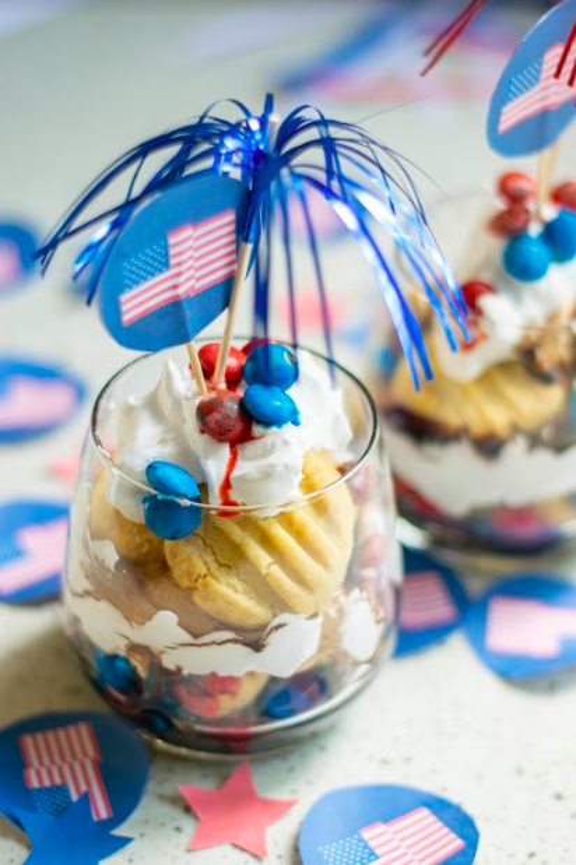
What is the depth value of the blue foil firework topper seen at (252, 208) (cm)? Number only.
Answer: 40.5
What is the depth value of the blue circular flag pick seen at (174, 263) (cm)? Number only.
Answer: 40.3
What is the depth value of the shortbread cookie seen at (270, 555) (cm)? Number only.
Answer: 42.0
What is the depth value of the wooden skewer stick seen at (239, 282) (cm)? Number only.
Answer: 41.4
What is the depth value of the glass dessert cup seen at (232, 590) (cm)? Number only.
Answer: 41.6
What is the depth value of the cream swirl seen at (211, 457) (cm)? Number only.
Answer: 42.3
